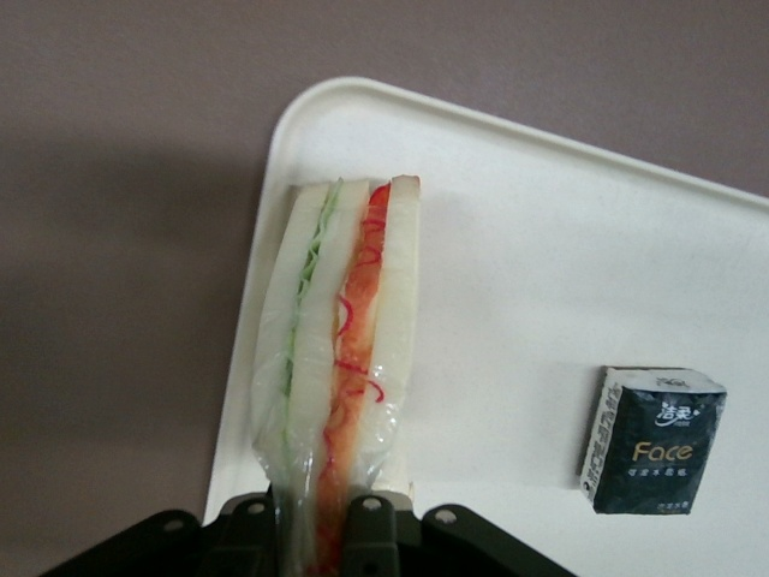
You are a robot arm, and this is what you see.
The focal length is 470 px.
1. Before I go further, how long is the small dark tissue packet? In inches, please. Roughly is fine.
3
